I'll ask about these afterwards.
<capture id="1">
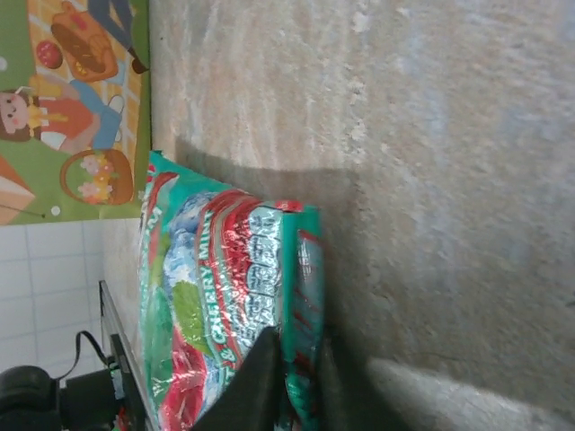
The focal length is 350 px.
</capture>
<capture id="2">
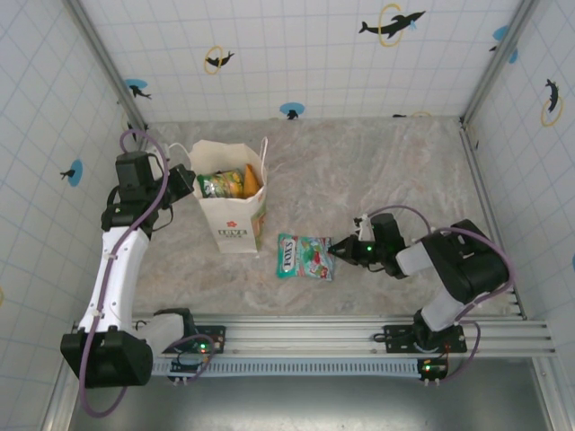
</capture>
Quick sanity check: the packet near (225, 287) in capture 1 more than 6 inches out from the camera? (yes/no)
No.
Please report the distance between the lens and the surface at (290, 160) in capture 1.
4.3 inches.
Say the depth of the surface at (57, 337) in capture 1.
26.4 inches.
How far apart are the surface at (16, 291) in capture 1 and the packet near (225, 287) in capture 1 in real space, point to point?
28.1 inches.
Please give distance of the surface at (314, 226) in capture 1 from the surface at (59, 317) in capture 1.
29.9 inches.
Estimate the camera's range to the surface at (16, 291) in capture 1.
24.5 inches.
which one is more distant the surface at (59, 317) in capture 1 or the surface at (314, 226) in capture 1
The surface at (59, 317) in capture 1.
